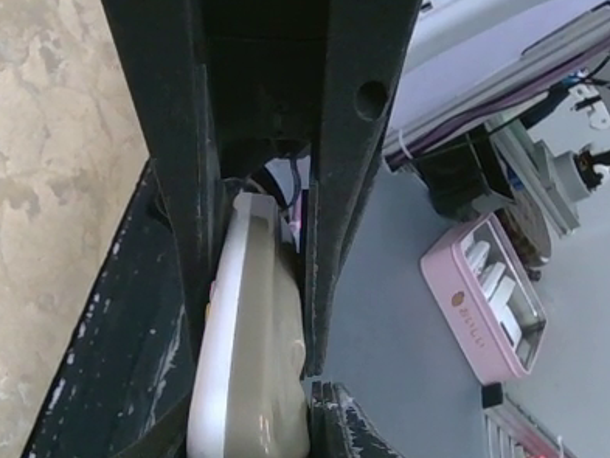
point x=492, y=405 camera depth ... 79 centimetres
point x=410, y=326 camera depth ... 74 centimetres
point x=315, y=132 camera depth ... 17 centimetres
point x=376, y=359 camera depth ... 65 centimetres
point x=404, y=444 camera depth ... 62 centimetres
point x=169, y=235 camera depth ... 49 centimetres
